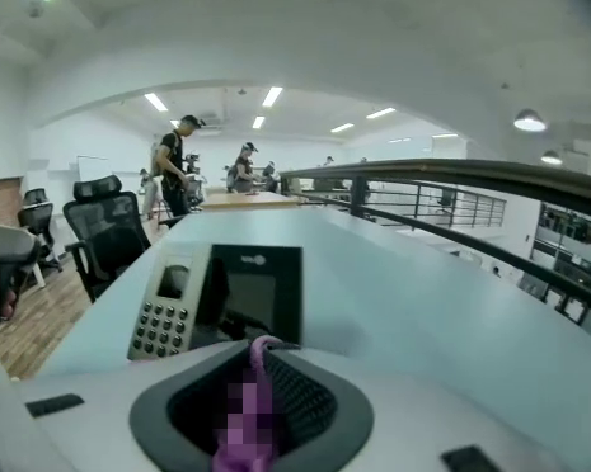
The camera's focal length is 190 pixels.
depth gap point (x=116, y=203) vs point (x=168, y=347):
837 millimetres
viewer distance to point (x=383, y=253):
480 millimetres
deeper object, point (x=240, y=72) vs point (x=190, y=319):
point (x=240, y=72)
distance from camera to point (x=108, y=109):
2684 millimetres
point (x=221, y=76) camera distance:
1795 millimetres
